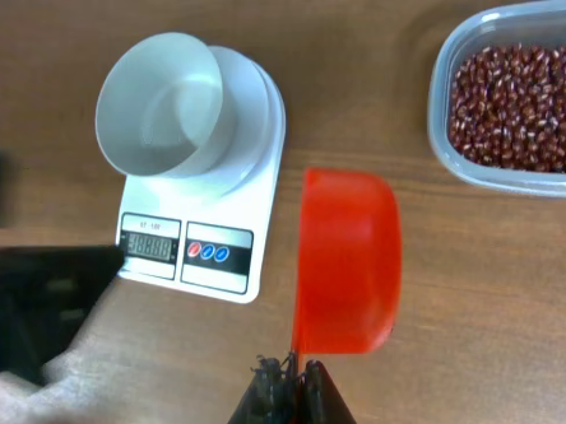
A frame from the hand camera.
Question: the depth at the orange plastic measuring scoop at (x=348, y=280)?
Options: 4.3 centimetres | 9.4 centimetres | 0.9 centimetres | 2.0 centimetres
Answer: 9.4 centimetres

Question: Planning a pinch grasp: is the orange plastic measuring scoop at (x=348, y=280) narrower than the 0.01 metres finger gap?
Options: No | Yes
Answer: No

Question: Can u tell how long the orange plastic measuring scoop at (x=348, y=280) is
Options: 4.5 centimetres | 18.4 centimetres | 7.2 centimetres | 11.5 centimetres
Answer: 4.5 centimetres

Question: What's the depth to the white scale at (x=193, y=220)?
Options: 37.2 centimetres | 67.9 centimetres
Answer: 37.2 centimetres

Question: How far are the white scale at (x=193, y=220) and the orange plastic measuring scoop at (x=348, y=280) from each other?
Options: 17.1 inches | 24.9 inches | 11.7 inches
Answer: 11.7 inches

